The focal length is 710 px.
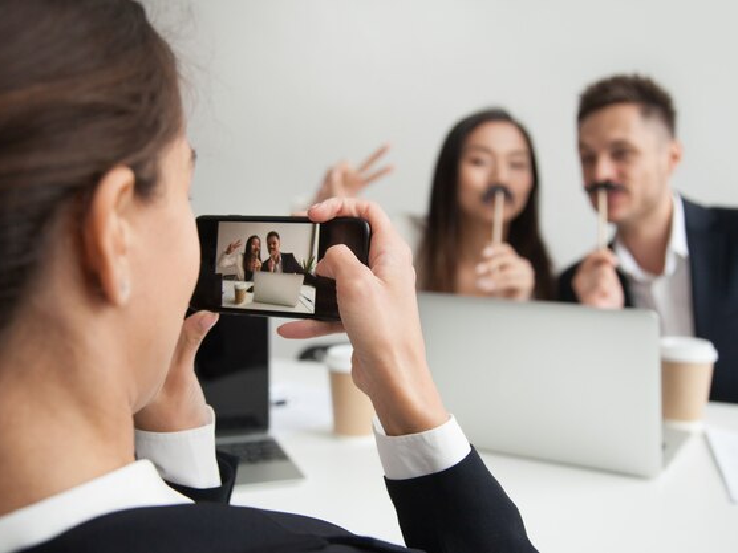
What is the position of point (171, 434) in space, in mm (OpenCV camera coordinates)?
(-194, 156, 708)

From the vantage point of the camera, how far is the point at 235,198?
2957 mm

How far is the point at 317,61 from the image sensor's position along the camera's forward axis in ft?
9.12

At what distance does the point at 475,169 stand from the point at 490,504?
1948 mm

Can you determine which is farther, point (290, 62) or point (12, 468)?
point (290, 62)

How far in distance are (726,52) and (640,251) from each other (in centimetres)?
65

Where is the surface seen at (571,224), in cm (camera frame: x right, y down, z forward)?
(67, -17, 236)

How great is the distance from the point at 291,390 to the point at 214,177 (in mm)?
1750

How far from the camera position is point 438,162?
8.25 feet

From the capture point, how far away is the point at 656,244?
2152mm

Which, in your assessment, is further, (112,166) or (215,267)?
(215,267)

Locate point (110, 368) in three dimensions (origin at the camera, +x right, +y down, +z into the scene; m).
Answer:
(-0.16, 0.06, 0.44)

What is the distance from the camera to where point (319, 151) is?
9.19 feet

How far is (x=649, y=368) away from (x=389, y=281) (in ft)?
1.63

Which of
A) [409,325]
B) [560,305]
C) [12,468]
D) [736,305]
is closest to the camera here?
[12,468]

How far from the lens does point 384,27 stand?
8.68 feet

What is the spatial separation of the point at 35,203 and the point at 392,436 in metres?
0.33

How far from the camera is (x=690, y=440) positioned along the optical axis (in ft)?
3.66

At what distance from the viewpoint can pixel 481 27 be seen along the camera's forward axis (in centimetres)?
248

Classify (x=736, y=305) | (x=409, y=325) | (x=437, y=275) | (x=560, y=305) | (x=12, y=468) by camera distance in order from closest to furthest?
(x=12, y=468) < (x=409, y=325) < (x=560, y=305) < (x=736, y=305) < (x=437, y=275)

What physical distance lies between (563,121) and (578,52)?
225mm

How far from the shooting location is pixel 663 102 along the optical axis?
2169 millimetres

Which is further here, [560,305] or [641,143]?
[641,143]
